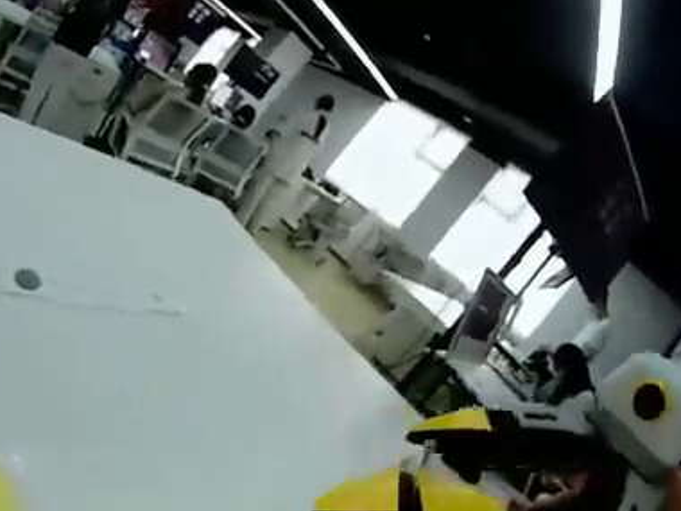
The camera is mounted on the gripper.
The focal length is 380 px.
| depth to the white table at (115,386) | 0.3 m |
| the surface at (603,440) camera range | 0.2 m |
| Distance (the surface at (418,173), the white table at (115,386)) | 5.3 m |
